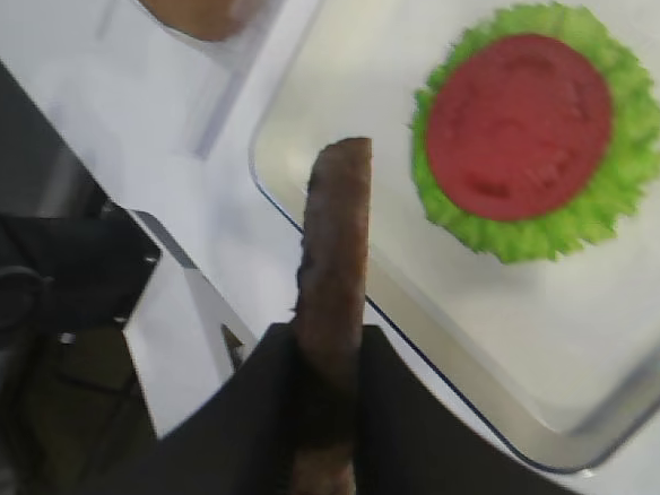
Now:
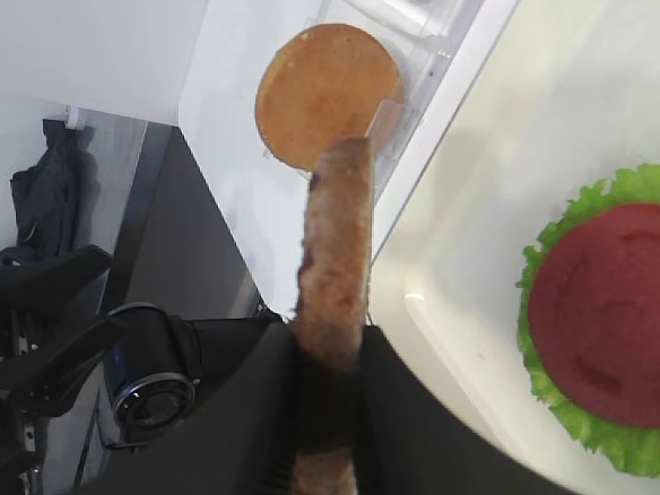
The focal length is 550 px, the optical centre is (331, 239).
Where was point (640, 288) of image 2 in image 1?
[521, 107]
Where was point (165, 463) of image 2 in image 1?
on the gripper
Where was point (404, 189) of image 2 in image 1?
[278, 61]
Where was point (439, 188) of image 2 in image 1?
[322, 51]
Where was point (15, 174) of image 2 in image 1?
out of view
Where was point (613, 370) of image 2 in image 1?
[500, 178]
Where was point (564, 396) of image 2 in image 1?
[459, 211]
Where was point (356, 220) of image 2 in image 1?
moved
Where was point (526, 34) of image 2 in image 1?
out of view
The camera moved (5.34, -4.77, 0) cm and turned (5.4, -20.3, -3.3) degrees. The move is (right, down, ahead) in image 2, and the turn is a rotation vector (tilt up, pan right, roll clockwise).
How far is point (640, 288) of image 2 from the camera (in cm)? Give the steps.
Match in image 1: (521, 107)
Lens distortion: small
Without the rotation = (521, 107) rotated by (-5.4, 20.3, 3.3) degrees = (783, 158)
Shift in x = 783 - 640 = 143 px
Pixels from centre = 783 - 331 = 452 px
Depth = (focal length * move right - pixels from centre * move ahead) / shift = (550 * 5.34 - 452 * 0) / 143 = (2937 - 0) / 143 = 2937 / 143 = 20.5 cm
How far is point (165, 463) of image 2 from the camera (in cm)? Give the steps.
Match in image 1: it moves with the camera, so can't triangulate
Depth by eye: about 6.6 cm
